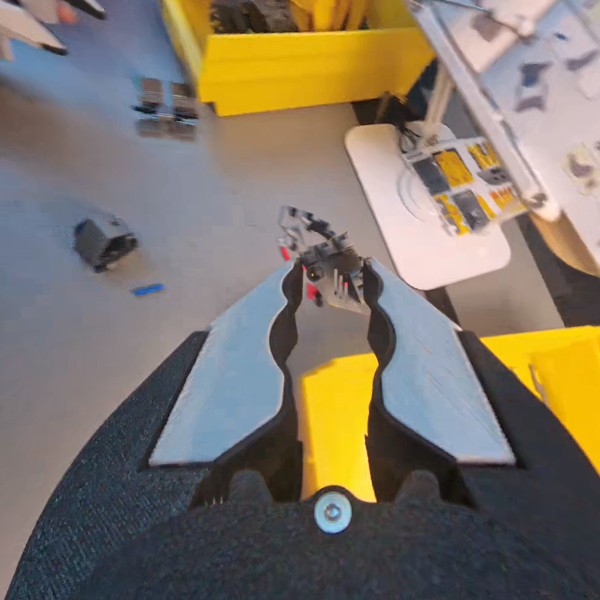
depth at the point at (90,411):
29 cm
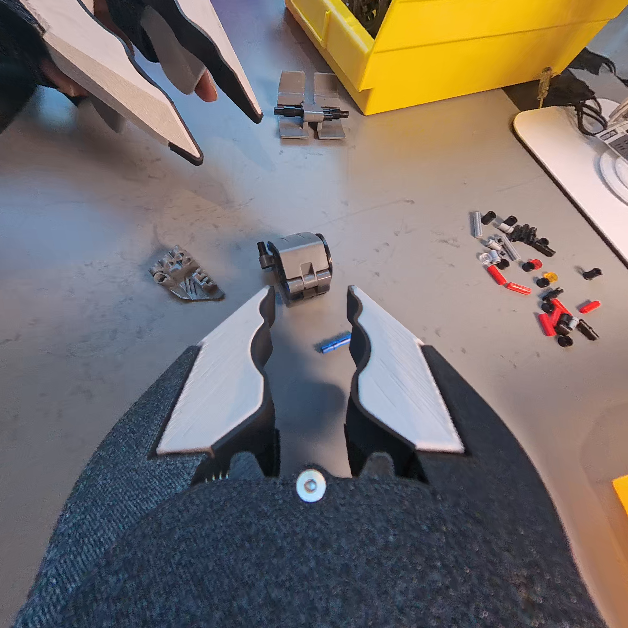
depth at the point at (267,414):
7 cm
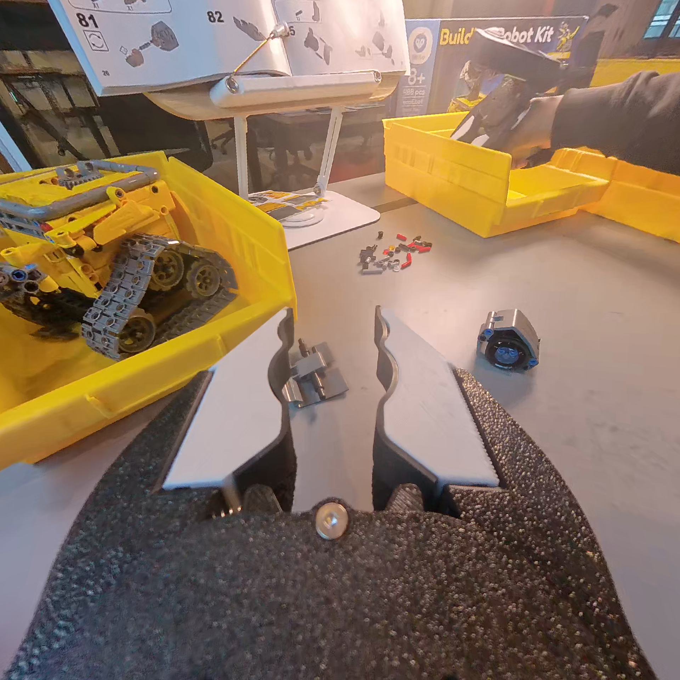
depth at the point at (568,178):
44 cm
